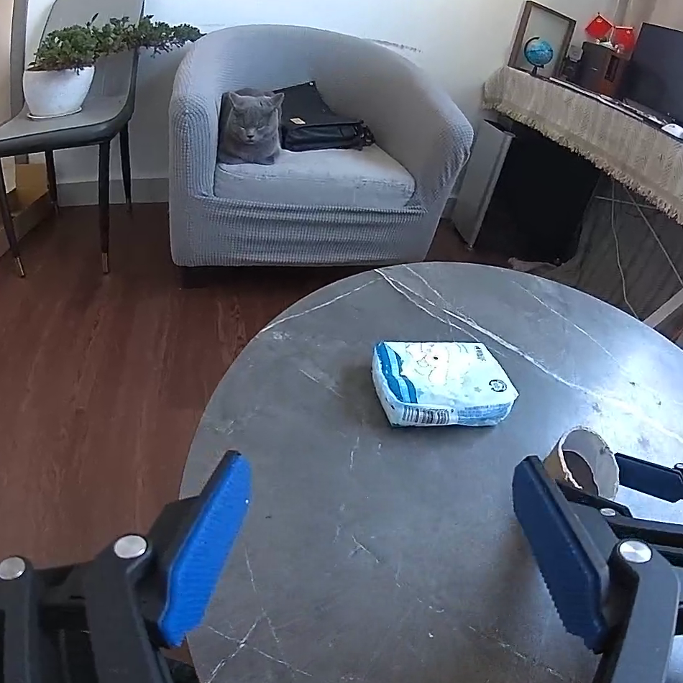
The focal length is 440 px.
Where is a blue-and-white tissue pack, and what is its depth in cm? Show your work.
Position in the image: (424, 382)
Edges: (374, 383), (511, 383)
Size in pixels = 511 - 374 = 137 px
Actual size ≈ 8.0 cm
Distance = focal length * actual size / size in pixels = 440 * 8.0 / 137 = 25.7 cm
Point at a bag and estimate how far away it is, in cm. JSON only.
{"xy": [308, 126], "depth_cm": 103.4}
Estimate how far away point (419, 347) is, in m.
0.265
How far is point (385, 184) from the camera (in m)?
1.010
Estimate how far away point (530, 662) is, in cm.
14.8
